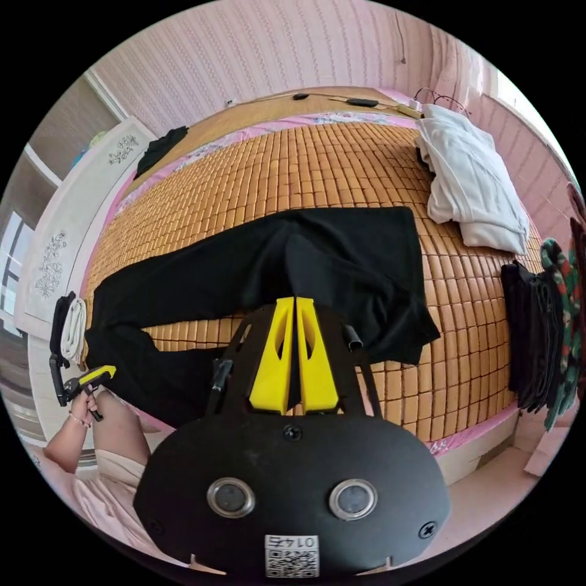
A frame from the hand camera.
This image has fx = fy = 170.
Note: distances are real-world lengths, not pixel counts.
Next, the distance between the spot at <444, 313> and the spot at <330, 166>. Straight line: 359 mm.
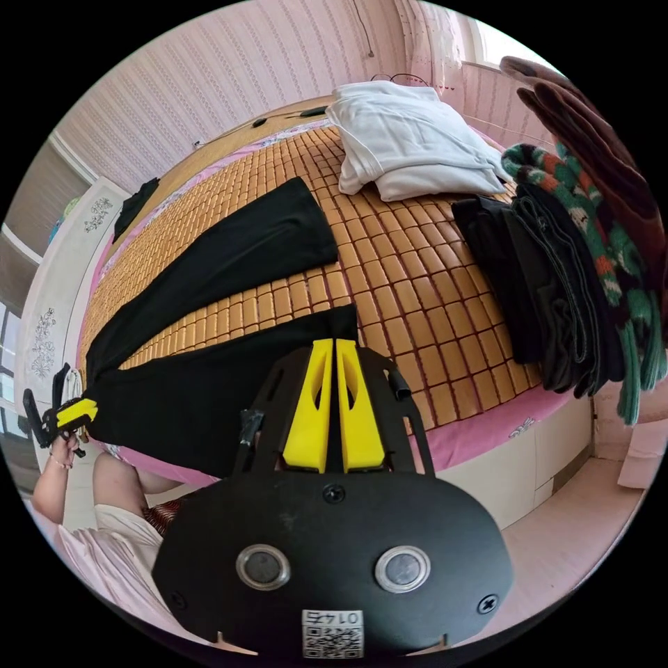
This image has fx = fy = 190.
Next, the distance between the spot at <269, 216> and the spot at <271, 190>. Straight line: 96 mm.
